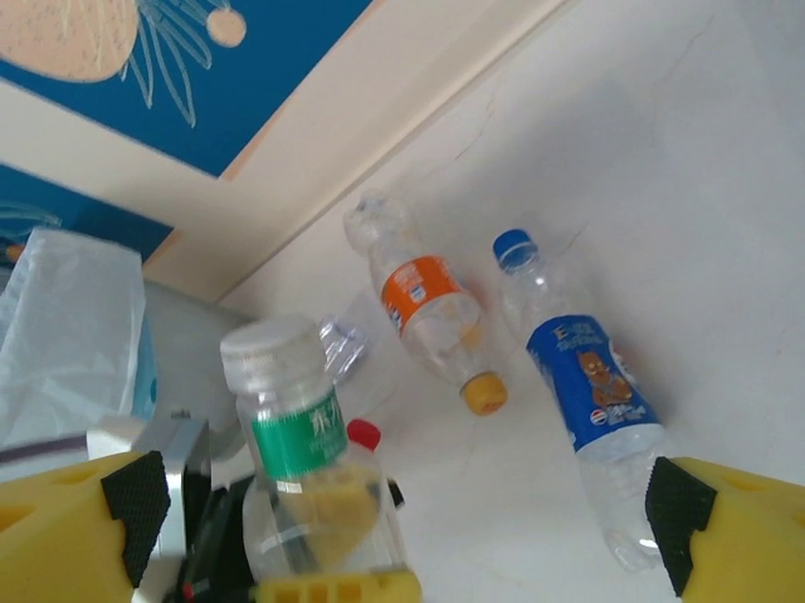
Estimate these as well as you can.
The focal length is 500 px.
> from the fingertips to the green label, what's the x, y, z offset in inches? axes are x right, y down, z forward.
-1.6, 0.8, 3.8
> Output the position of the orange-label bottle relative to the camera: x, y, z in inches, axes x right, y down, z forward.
0.7, -0.7, 15.6
